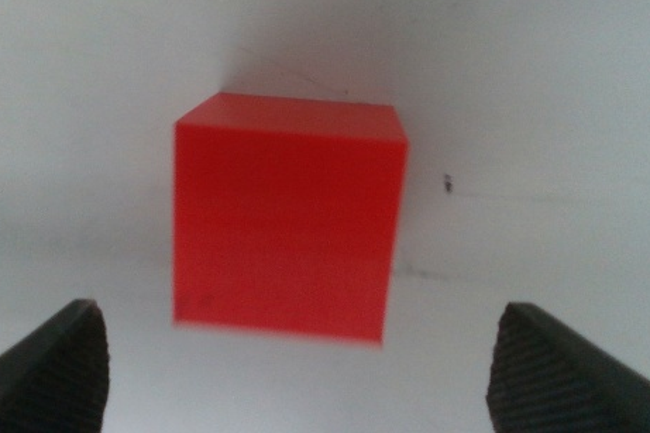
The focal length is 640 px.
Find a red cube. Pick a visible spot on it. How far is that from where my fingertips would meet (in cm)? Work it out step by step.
Where the fingertips would meet: at (293, 354), depth ≈ 11.9 cm
Red cube: at (286, 219), depth ≈ 13.7 cm
Forward = object depth - fingertip depth = 13.7 - 11.9 = 1.8 cm
Right of the fingertips ≈ 0.0 cm
Down from the fingertips ≈ -2.4 cm
Distance = √(forward² + right² + down²) = √(1.8² + 0.0² + (-2.4)²) = 3.0 cm
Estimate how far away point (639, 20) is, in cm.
16.2
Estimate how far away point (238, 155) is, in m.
0.134
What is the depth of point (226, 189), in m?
0.137
